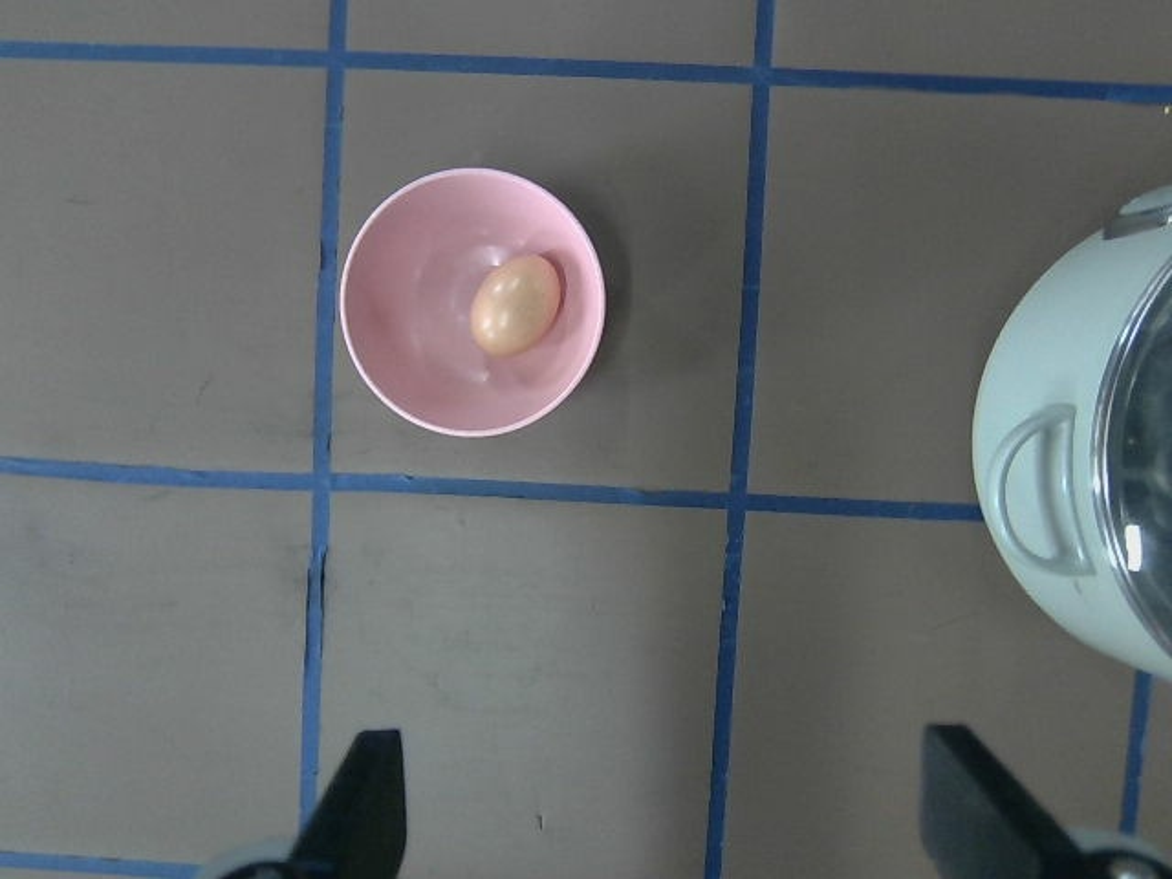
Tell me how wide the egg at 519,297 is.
My estimate is 5.9 centimetres.
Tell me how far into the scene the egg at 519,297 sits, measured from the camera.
46.2 centimetres.
